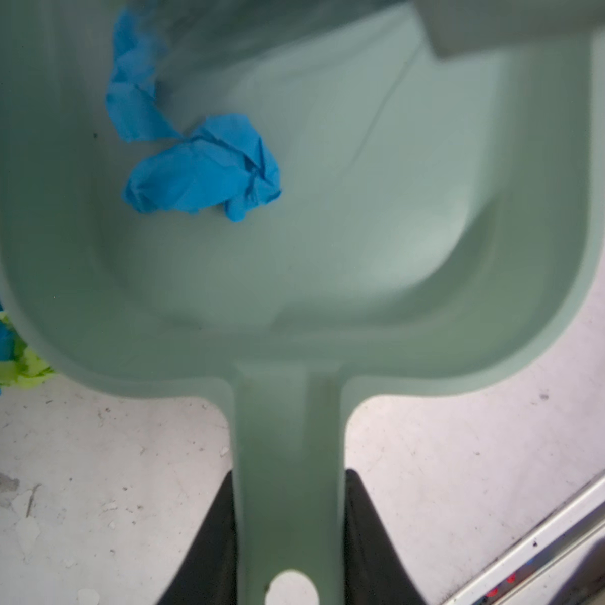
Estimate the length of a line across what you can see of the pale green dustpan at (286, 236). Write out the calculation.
Actual span ≈ 12.0 cm
Edge pixels: (279, 572), (291, 48)
Span in pixels = √((291 - 279)² + (572 - 48)²) = 524 px
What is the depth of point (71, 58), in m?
0.096
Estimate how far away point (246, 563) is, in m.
0.064
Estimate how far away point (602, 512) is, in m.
0.138
